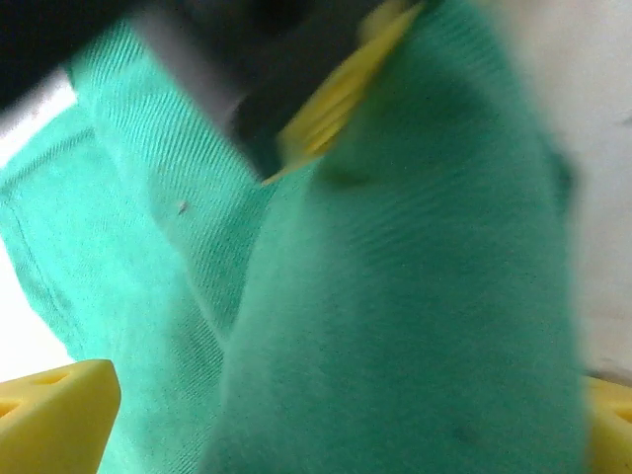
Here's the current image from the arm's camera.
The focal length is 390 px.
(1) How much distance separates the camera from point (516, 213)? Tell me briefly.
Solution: Around 72 mm.
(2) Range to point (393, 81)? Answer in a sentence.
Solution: It's 74 mm away.
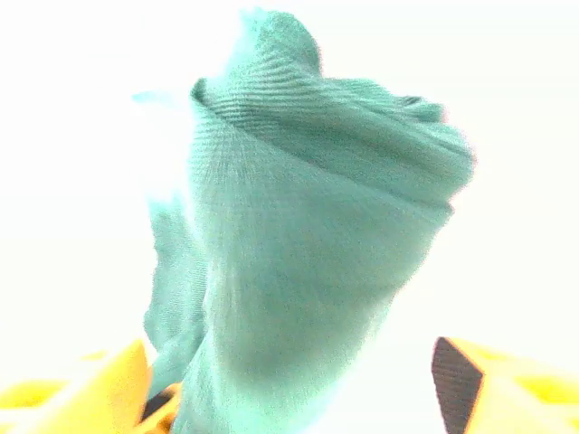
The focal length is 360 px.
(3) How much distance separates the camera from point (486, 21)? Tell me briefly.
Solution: Around 127 mm.
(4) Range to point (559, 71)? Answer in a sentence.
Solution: It's 117 mm away.
